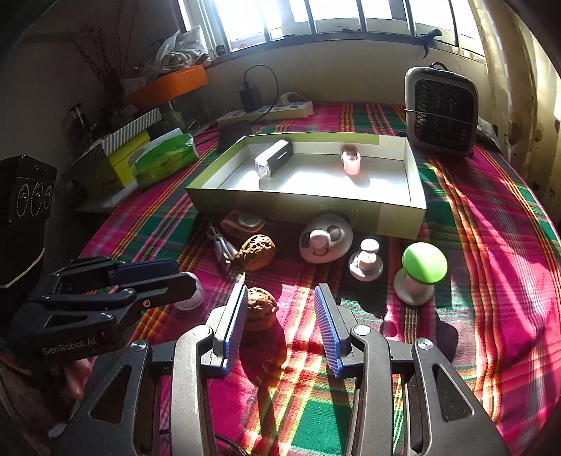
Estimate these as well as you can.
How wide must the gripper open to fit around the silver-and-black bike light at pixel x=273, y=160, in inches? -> 1.2 inches, roughly.
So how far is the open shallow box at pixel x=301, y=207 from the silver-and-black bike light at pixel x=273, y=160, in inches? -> approx 4.4 inches
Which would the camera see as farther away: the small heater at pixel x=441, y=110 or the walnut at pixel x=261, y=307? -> It's the small heater.
